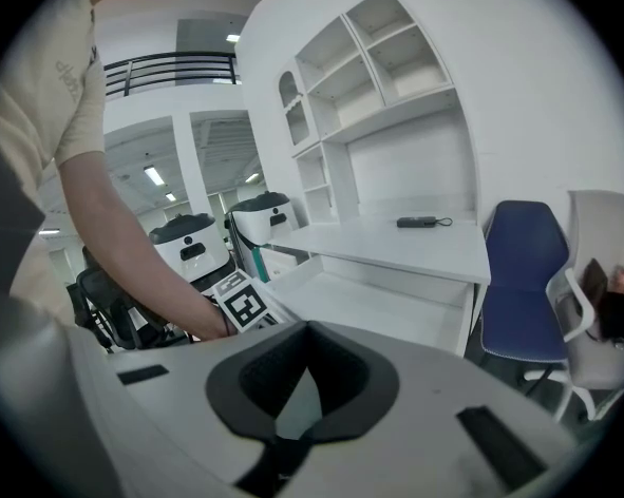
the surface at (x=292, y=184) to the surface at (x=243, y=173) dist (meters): 4.03
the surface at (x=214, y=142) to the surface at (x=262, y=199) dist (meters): 2.64
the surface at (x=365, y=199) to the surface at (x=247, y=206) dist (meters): 0.94
